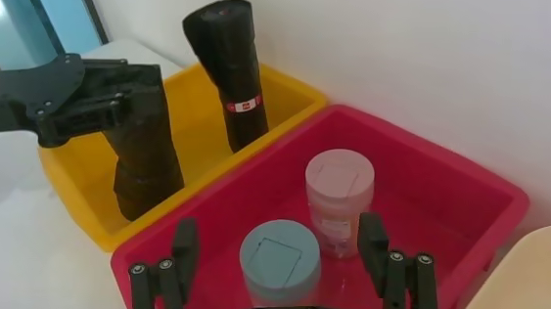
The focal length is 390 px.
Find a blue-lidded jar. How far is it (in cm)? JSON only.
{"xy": [280, 264], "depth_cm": 23.0}
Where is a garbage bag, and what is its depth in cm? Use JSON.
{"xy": [145, 153], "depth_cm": 30.4}
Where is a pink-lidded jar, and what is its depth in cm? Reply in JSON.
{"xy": [340, 186], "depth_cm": 27.3}
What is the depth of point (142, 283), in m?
0.139
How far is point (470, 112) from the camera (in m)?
0.280
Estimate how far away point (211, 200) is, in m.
0.305
